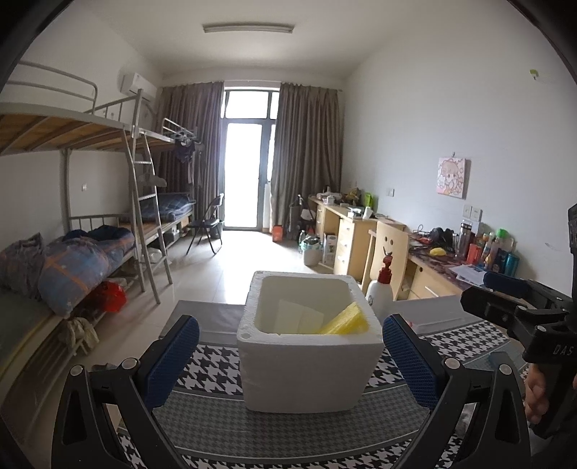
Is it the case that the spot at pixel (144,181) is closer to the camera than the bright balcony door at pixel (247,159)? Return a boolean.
True
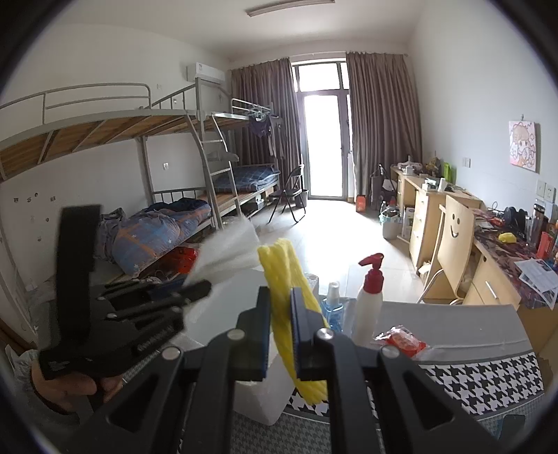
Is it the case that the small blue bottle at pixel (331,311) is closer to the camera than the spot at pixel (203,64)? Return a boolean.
True
